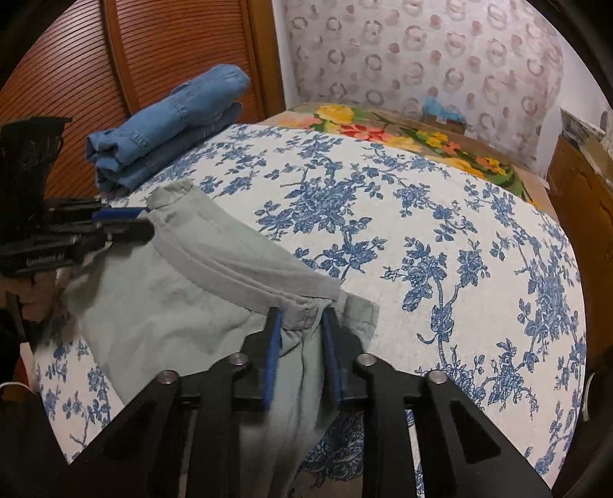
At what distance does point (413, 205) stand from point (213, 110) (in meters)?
0.323

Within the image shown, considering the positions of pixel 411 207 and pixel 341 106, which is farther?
pixel 341 106

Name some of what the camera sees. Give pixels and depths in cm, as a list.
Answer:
- bed [441, 230]: 16.4 cm

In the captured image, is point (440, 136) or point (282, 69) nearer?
point (440, 136)

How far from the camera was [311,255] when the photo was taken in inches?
6.39

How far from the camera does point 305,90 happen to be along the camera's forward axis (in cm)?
180.3

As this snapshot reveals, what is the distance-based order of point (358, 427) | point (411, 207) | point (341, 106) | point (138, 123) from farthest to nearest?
point (341, 106)
point (138, 123)
point (411, 207)
point (358, 427)

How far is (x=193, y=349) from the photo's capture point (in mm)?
112

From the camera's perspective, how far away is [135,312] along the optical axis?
127mm

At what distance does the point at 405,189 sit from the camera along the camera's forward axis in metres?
0.200

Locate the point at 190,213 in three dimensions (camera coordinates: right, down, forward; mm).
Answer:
(-94, -35, 187)

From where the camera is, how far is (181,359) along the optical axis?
0.108 meters

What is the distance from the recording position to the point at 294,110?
113.0 cm

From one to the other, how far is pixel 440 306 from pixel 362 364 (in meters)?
0.083

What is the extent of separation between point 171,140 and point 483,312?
0.407 metres

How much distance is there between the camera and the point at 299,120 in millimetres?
1020

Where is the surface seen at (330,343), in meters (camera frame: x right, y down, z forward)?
(0.012, 0.036, 0.090)

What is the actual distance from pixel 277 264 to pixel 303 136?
224 millimetres
